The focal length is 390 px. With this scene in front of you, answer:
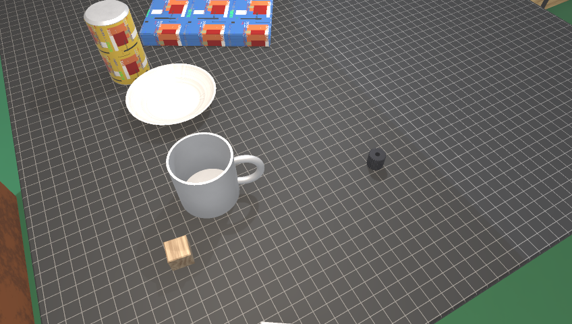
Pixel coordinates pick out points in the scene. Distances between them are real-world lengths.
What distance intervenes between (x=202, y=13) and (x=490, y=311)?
110.5 centimetres

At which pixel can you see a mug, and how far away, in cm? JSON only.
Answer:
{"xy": [205, 166], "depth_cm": 54.7}

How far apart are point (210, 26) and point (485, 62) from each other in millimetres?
503

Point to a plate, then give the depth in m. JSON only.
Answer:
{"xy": [170, 94], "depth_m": 0.646}

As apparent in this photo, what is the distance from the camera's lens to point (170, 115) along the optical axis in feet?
2.023

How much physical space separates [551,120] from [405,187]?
28.0 cm

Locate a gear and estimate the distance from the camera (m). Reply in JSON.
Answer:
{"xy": [376, 158], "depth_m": 0.539}

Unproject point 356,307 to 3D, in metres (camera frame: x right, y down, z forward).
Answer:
(0.080, 0.164, 0.440)

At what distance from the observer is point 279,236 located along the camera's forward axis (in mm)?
494

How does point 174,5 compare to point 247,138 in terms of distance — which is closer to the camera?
point 247,138

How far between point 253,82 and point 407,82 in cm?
26.4

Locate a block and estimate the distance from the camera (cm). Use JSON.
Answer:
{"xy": [179, 252], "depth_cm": 45.2}

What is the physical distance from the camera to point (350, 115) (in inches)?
24.45

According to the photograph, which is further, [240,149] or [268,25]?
[268,25]

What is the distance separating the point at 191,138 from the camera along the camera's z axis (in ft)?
1.627

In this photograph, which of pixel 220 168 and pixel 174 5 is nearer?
pixel 220 168

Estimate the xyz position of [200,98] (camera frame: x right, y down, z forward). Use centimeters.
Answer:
(-13.9, -10.3, 63.6)

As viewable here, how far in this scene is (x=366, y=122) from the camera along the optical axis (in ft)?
2.005

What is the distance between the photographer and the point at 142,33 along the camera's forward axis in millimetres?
713

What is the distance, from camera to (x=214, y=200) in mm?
480

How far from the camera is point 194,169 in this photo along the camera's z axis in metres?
0.541
